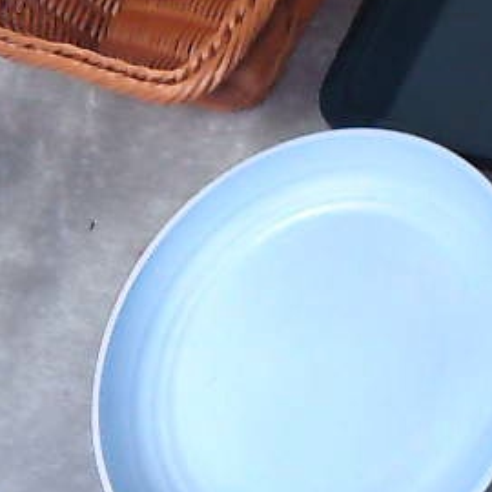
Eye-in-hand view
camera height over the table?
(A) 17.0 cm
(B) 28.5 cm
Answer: B
